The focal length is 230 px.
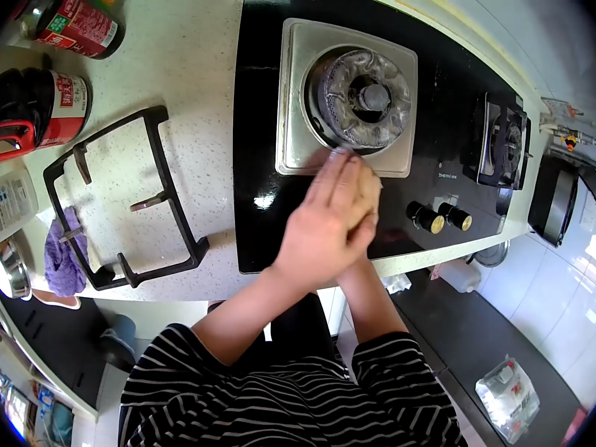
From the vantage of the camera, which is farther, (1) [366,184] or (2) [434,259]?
(2) [434,259]

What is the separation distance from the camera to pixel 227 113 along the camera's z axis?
25.1 cm

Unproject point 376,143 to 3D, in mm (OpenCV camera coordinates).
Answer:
(97, -98, 258)

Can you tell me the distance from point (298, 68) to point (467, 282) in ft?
4.681

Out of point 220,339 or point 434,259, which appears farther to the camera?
point 434,259

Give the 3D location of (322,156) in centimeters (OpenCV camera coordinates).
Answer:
(3.3, -8.9, 29.5)

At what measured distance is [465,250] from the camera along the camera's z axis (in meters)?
0.462

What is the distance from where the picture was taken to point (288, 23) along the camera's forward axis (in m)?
0.204

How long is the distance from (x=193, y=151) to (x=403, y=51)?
1.105 feet

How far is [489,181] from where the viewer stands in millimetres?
350

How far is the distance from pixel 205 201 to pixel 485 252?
4.570 feet

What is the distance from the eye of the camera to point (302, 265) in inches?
9.38

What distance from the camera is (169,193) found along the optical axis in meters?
0.225

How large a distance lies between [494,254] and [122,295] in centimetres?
152.5

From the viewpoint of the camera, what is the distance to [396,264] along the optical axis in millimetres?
427

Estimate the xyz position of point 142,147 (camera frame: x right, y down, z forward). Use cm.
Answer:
(-20.5, -9.9, 23.9)

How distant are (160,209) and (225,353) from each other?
0.214 meters

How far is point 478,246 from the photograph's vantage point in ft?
1.528

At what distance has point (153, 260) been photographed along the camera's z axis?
0.301 m

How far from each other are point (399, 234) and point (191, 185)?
5.048ft
